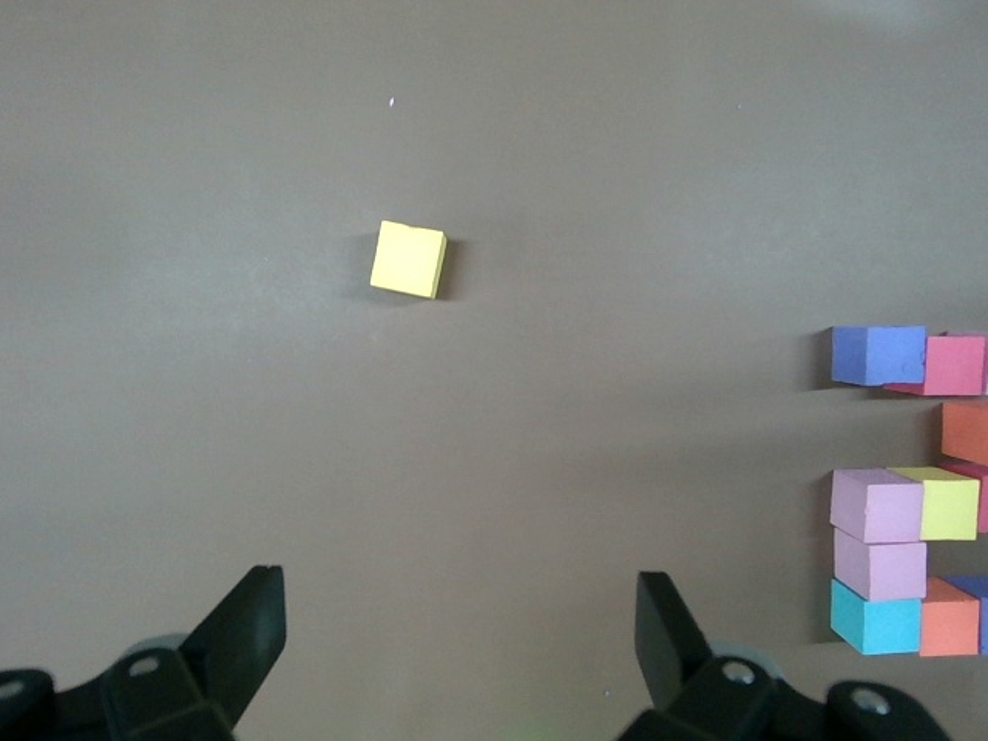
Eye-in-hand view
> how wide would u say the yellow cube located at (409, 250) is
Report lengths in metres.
0.061
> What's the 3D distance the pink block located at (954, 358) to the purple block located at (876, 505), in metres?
0.166
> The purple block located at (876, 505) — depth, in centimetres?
60.5
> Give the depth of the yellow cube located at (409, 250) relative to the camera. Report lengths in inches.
22.3
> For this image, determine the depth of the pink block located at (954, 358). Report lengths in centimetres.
59.2
